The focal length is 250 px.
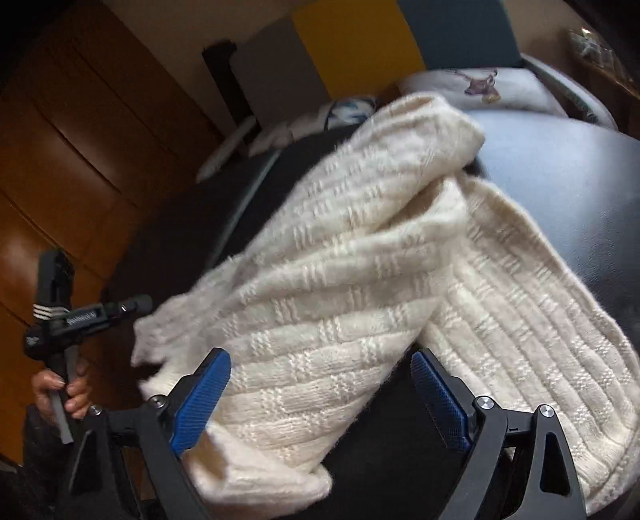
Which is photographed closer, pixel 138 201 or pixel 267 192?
pixel 267 192

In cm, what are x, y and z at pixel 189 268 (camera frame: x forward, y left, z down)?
(39.3, 23.0, -2.2)

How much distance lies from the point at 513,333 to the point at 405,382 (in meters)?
0.083

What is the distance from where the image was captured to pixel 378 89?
662 millimetres

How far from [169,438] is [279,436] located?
0.319 ft

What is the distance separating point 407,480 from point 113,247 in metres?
1.228

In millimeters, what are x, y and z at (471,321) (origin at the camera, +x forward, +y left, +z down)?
(134, -98, 27)

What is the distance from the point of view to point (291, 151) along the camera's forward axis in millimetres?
435

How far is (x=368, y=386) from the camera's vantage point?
0.444 feet

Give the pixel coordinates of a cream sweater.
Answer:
[360,260]

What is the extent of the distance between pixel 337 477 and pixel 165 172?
138.9 cm

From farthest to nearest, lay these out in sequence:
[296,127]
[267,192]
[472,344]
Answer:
[296,127]
[267,192]
[472,344]

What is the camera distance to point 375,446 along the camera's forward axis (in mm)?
142

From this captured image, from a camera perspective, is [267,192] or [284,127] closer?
[267,192]

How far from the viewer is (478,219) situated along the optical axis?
0.168 meters

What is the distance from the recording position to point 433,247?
135 millimetres

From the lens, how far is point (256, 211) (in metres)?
0.370

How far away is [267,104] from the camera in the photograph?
0.844m
